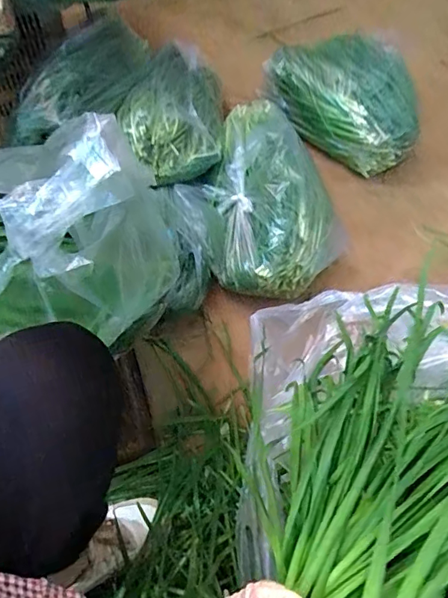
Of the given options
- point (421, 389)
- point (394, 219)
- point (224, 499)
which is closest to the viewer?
point (421, 389)

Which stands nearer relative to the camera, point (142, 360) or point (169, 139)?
point (142, 360)

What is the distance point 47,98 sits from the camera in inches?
41.69

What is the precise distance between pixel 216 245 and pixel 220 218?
56 millimetres

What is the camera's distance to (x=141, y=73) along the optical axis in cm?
113.9

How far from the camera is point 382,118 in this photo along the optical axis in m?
1.067

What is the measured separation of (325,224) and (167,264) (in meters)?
0.481

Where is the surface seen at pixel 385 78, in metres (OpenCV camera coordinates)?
(0.343, -0.468, 1.071)

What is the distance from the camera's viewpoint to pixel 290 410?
546 mm

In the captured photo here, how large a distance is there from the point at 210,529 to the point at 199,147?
76.0 centimetres

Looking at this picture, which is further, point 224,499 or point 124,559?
point 224,499

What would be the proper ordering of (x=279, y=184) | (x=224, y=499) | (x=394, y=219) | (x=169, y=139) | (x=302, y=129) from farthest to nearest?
(x=302, y=129) > (x=394, y=219) > (x=169, y=139) > (x=279, y=184) > (x=224, y=499)

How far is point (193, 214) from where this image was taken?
2.891 feet

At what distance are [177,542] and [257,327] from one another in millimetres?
338

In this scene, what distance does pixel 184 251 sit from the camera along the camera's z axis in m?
0.860

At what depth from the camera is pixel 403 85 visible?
1069 millimetres

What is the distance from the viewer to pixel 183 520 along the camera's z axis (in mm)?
686

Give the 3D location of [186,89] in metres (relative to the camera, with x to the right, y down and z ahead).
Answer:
(-0.097, -0.519, 1.213)

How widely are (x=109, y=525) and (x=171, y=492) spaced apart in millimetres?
127

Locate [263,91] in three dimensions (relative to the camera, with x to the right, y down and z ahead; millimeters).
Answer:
(100, -544, 1296)

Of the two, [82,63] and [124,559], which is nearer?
[124,559]

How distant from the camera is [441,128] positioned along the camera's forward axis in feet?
5.173

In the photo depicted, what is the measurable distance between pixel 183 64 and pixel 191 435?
0.997m
